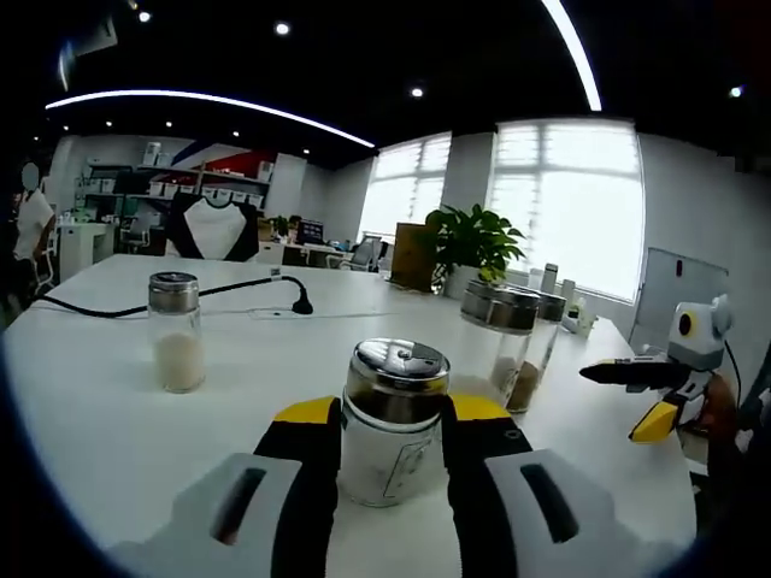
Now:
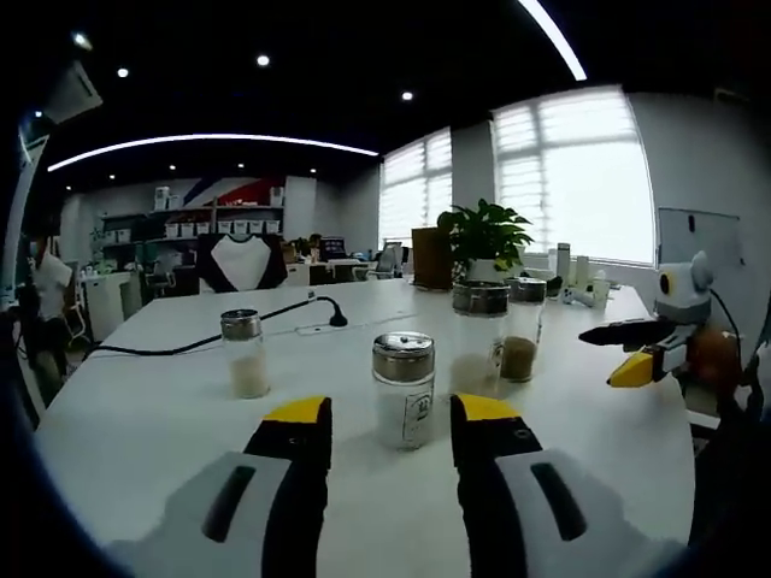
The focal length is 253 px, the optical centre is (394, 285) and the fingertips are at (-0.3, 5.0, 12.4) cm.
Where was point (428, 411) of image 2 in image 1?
[422, 458]
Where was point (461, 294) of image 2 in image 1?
[479, 296]
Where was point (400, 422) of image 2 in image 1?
[384, 476]
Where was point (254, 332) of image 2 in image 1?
[188, 305]
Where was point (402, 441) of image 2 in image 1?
[382, 498]
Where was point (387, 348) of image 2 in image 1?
[375, 364]
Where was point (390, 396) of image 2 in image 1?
[372, 443]
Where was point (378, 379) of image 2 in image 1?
[353, 412]
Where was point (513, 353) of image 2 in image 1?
[516, 378]
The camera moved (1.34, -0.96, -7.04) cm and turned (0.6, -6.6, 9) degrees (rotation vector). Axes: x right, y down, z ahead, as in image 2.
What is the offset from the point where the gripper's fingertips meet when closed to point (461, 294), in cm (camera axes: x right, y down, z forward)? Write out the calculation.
In image 1: (479, 296)
Lens distortion: small
Corrected for the turn = (479, 296) rotated by (-0.6, 6.6, -9) degrees = (514, 283)
Shift in x = 514 − 461 = 53 px
Pixels from centre = 514 − 394 = 120 px
Depth = (focal length × move right − pixels from centre × move ahead) / shift = (253 × 1.34 − 120 × (-7.04)) / 53 = (339.02 − (-844.8)) / 53 = 1183.82 / 53 = 22.3 cm
Right of the camera ≈ 6.1 cm
Down from the camera ≈ 0.8 cm
From the fingertips = (right, down, depth) − fingertips = (6.1, 0.8, 22.3) − (-0.3, 5.0, 12.4) = (6.4, -4.2, 9.9) cm
Between the fingers? no
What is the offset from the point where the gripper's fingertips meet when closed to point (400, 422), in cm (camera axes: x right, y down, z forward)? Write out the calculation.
In image 1: (384, 476)
Lens distortion: too large to triangulate
Estimated depth ≈ 15.9 cm
Right of the camera ≈ 0.5 cm
Down from the camera ≈ 9.5 cm
From the fingertips = (right, down, depth) − fingertips = (0.5, 9.5, 15.9) − (-0.3, 5.0, 12.4) = (0.8, 4.5, 3.5) cm
Between the fingers? no
